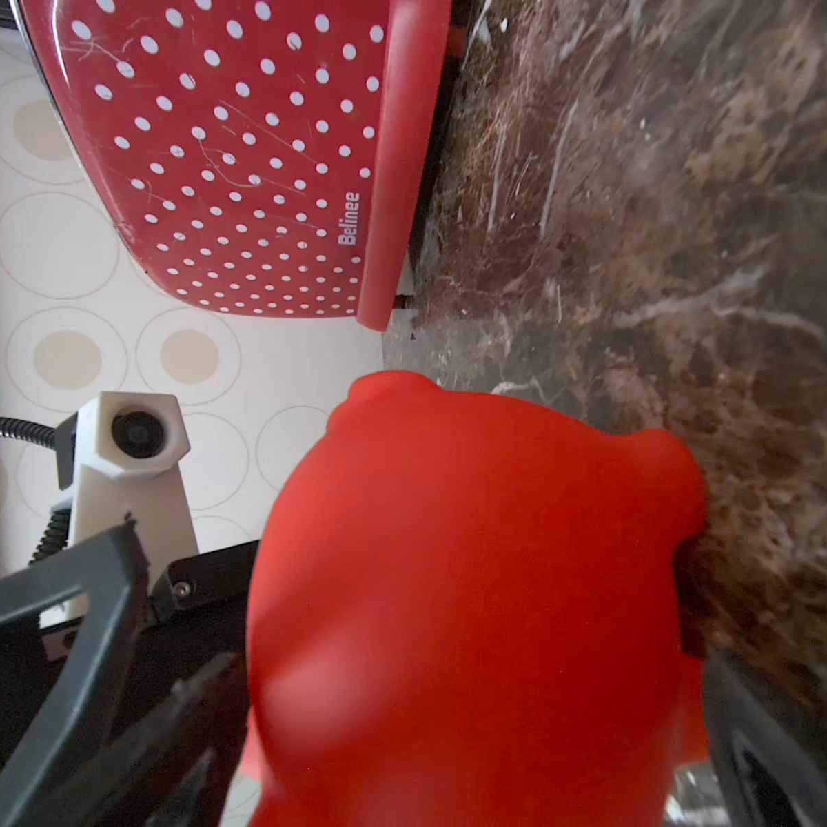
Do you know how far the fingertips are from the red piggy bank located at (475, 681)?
Roughly 17 mm.
